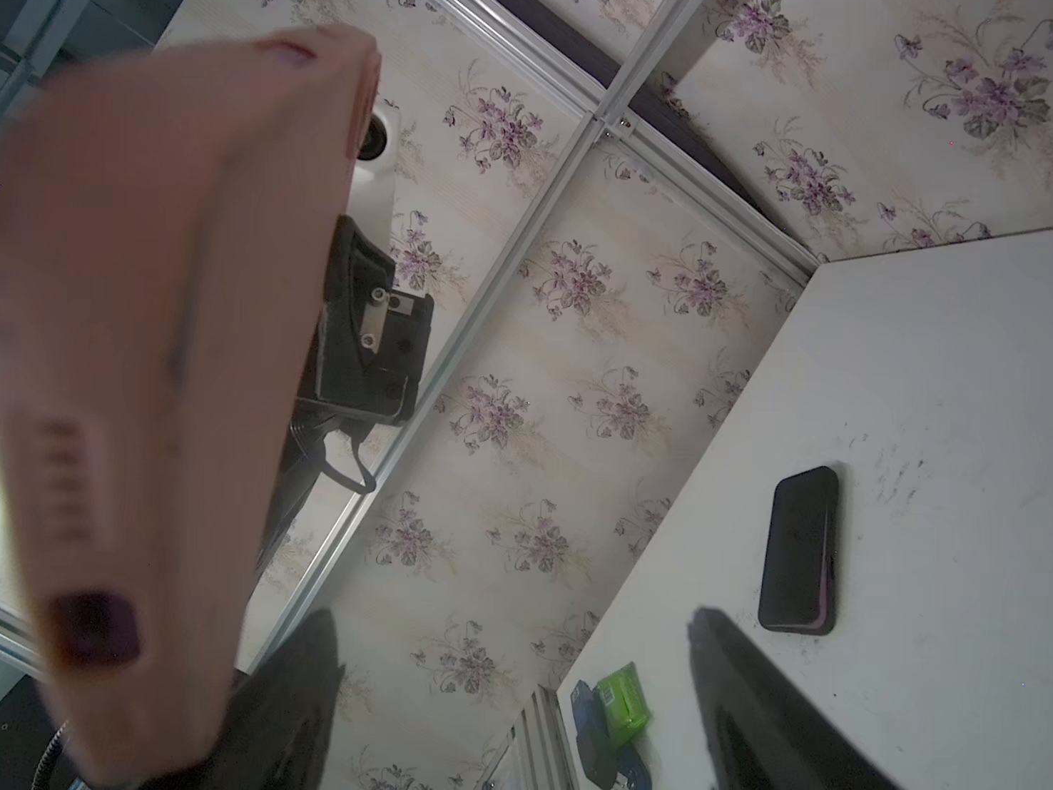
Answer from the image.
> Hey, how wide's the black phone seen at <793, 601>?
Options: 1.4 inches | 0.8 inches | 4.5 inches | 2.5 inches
2.5 inches
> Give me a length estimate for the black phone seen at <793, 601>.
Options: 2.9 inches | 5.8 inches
5.8 inches
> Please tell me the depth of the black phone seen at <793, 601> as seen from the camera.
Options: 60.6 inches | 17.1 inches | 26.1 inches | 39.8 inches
17.1 inches
